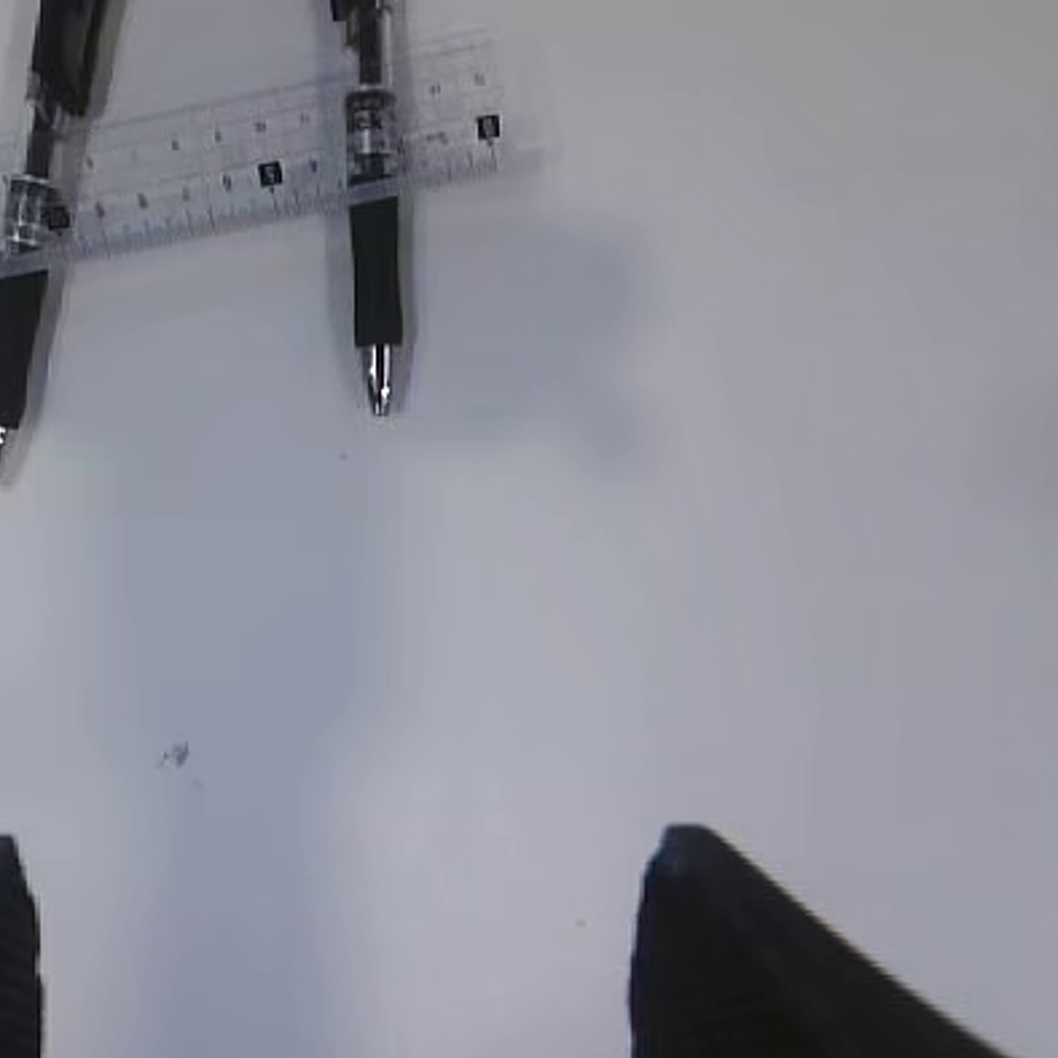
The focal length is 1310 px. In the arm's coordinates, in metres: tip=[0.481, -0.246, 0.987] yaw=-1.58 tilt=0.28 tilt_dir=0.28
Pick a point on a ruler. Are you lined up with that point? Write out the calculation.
Ruler: pixel (173, 159)
Going straight down, the gripper lands at: (377, 569)
Gap right in the picture ≈ -0.046 m
Gap up in the picture ≈ 0.095 m
Picture right, in the arm's axes = (cos(yaw), sin(yaw)) = (cos(-1.58), sin(-1.58)) = (-0.009, -1.000)
Picture up, in the arm's axes = (-sin(yaw), cos(yaw)) = (1.000, -0.009)
Move = gap right · picture right + gap up · picture up = -0.046 · (-0.009, -1.000) + 0.095 · (1.000, -0.009) = (0.095, 0.045) m
New position = tip + move = (0.481, -0.246) + (0.095, 0.045) = (0.576, -0.201) m
Distance to move = √(0.095² + 0.045²) = 0.105 m
Lined up (within 0.02 m)? 0.105 ≥ 0.02, so no
